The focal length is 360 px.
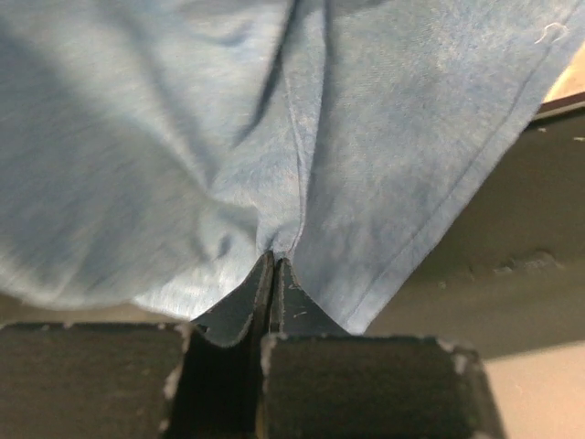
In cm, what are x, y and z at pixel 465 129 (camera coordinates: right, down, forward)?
(7.1, -3.8, 14.5)

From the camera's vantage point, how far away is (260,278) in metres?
0.116

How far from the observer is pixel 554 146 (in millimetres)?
145

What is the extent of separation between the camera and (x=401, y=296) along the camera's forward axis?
0.174m

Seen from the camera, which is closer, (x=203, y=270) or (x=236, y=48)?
(x=236, y=48)

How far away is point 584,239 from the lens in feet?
0.522

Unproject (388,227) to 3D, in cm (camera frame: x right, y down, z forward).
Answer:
(4.4, 0.2, 16.2)

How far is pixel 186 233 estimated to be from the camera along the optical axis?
6.63 inches

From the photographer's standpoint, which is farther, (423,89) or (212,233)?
(212,233)

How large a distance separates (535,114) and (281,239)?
114 mm

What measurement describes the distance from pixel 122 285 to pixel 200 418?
146mm

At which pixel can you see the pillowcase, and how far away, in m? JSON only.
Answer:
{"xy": [184, 136], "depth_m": 0.153}

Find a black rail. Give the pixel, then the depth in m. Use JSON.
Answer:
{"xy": [512, 248], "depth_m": 0.162}

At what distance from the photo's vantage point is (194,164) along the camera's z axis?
15.7 centimetres

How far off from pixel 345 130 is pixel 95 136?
0.109m

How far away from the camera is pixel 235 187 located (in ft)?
0.511

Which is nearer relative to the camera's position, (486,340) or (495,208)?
(495,208)

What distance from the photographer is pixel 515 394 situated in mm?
196
